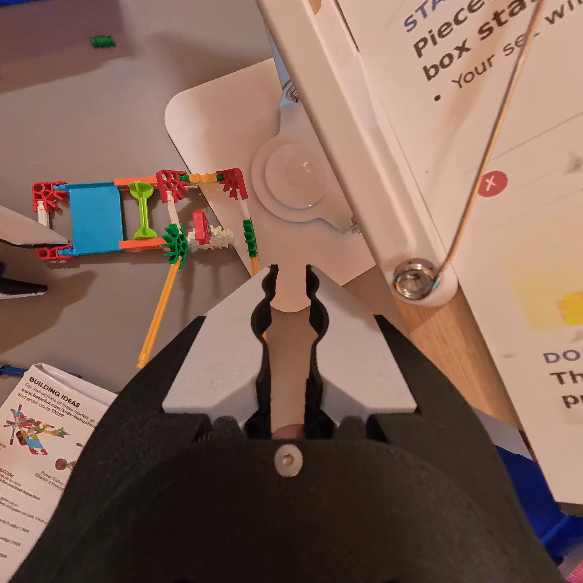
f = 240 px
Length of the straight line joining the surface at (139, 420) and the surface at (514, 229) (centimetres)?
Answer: Around 11.1 centimetres
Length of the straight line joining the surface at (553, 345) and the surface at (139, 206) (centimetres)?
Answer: Around 25.9 centimetres
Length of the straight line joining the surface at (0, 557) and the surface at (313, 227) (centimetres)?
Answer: Around 34.5 centimetres
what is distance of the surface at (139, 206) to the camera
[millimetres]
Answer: Around 206 millimetres
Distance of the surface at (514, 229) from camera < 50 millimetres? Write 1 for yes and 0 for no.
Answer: 0
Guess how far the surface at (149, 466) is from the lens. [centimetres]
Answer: Around 4.9 centimetres
